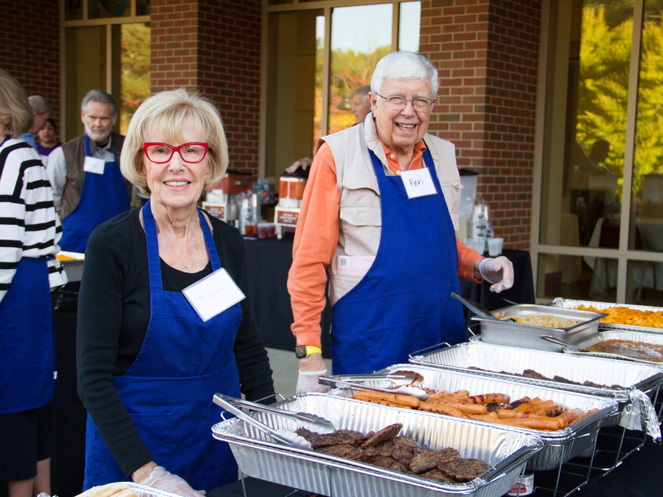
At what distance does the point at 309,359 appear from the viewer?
212 cm

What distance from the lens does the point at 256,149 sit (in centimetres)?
775

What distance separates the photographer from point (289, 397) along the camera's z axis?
164cm

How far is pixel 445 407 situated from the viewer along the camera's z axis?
5.29 feet

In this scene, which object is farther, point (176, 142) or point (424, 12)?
point (424, 12)

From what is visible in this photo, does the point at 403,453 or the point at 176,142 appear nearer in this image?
the point at 403,453

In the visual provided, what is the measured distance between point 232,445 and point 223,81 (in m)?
6.30

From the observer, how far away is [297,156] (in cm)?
751

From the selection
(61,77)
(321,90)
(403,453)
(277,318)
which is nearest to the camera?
(403,453)

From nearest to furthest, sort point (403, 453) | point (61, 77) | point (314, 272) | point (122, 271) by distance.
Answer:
1. point (403, 453)
2. point (122, 271)
3. point (314, 272)
4. point (61, 77)

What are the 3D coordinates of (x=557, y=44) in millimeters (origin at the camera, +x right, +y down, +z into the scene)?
(1938, -1749, 6123)

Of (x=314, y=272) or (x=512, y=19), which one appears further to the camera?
(x=512, y=19)

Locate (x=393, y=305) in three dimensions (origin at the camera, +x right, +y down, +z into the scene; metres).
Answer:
(0.20, 0.18, 2.31)

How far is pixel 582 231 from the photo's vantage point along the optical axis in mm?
6127

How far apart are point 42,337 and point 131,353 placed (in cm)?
118

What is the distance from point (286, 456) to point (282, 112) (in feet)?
21.5

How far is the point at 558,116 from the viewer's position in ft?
20.2

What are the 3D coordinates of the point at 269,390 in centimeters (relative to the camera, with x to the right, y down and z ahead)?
(-17, 39, 199)

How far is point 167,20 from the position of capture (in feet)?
23.7

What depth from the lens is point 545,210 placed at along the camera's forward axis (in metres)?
6.29

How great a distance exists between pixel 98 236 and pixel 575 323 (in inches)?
66.5

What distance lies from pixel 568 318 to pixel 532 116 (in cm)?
380

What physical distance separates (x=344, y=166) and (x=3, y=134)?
50.7 inches
